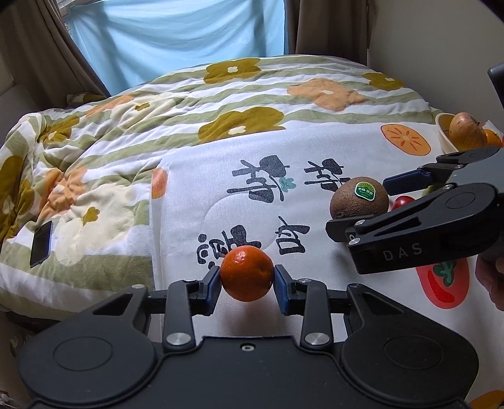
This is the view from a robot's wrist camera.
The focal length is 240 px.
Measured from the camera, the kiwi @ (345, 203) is 174 mm away.
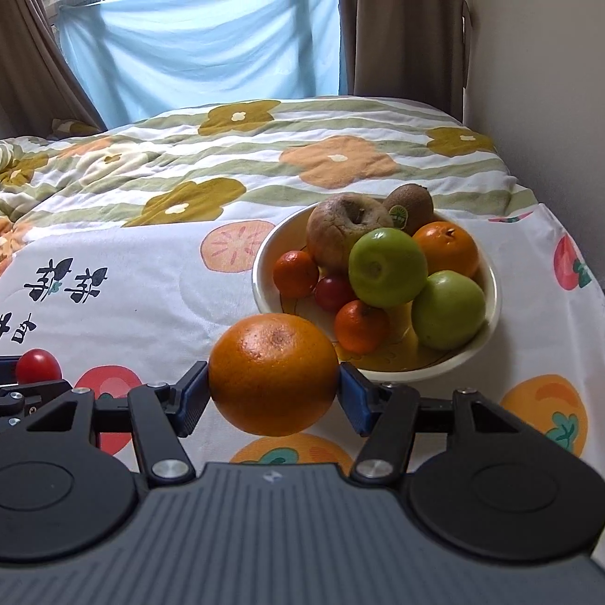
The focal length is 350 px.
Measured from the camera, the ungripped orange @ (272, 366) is 118 mm away.
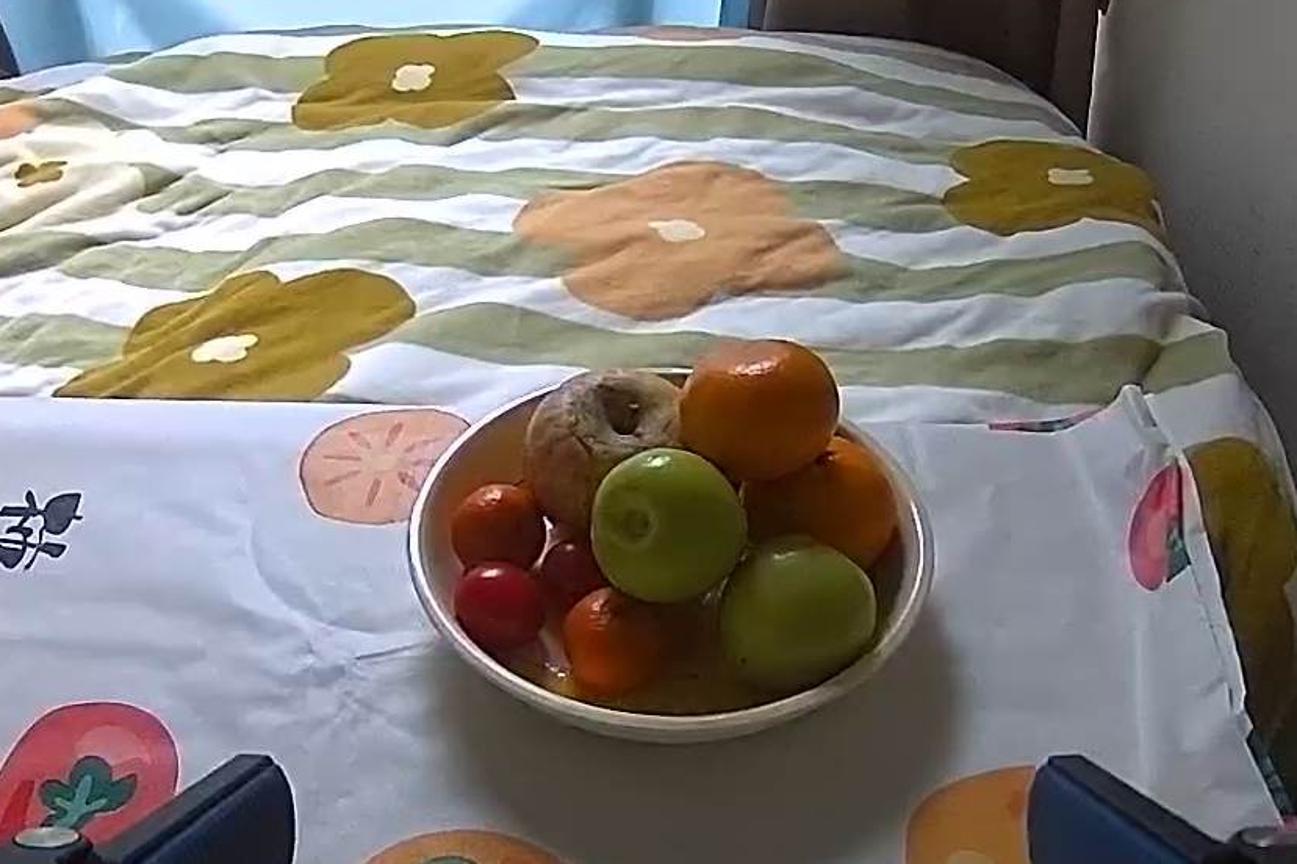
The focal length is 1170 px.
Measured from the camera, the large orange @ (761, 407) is 411 mm away.
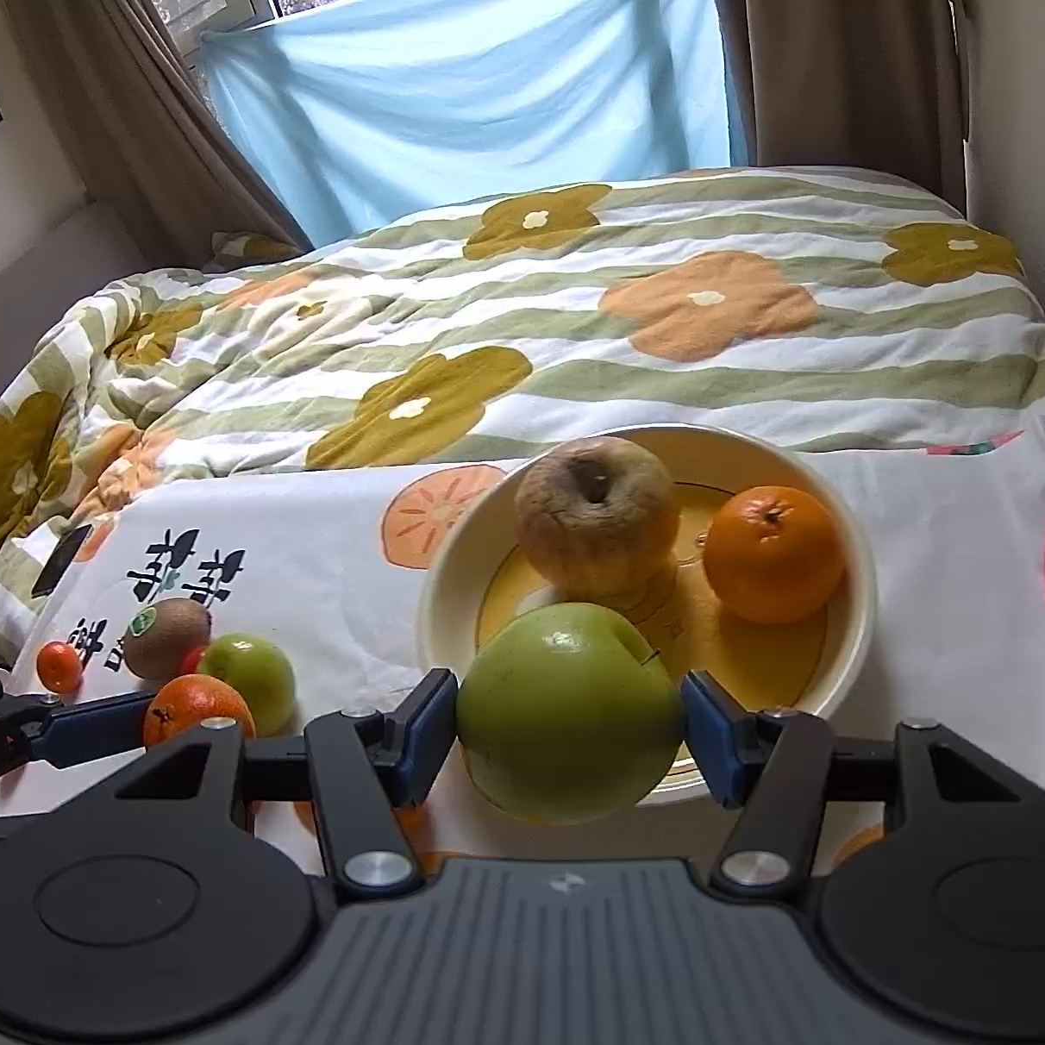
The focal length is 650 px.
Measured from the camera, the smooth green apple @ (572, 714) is 113 mm away.
